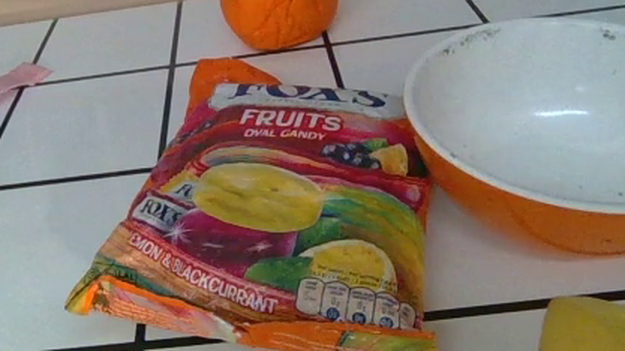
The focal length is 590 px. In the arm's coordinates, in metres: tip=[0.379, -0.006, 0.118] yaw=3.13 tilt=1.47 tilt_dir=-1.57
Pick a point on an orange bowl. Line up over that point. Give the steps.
Orange bowl: pixel (570, 131)
Spot straight below the gripper: below the image
Offset right in the image ≈ 0.127 m
Offset up in the image ≈ 0.140 m
Image right, in the arm's axes = (cos(yaw), sin(yaw)) = (cos(3.13), sin(3.13)) = (-1.000, 0.012)
Image up, in the arm's axes = (-sin(yaw), cos(yaw)) = (-0.012, -1.000)
Move = offset right · image right + offset up · image up = 0.127 · (-1.000, 0.012) + 0.140 · (-0.012, -1.000) = (-0.129, -0.138) m
New position = tip + move = (0.379, -0.006) + (-0.129, -0.138) = (0.250, -0.144) m
Length of the move = √((-0.129)² + (-0.138)²) = 0.189 m
Lined up to begin with (within 0.02 m)? 0.189 ≥ 0.02, so no
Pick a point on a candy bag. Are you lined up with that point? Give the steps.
Candy bag: pixel (278, 221)
Spot straight below the gripper: below the image
Offset right in the image ≈ 0.005 m
Offset up in the image ≈ 0.101 m
Image right, in the arm's axes = (cos(yaw), sin(yaw)) = (cos(3.13), sin(3.13)) = (-1.000, 0.012)
Image up, in the arm's axes = (-sin(yaw), cos(yaw)) = (-0.012, -1.000)
Move = offset right · image right + offset up · image up = 0.005 · (-1.000, 0.012) + 0.101 · (-0.012, -1.000) = (-0.006, -0.101) m
New position = tip + move = (0.379, -0.006) + (-0.006, -0.101) = (0.373, -0.107) m
Length of the move = √((-0.006)² + (-0.101)²) = 0.101 m
Lined up (within 0.02 m)? 0.101 ≥ 0.02, so no
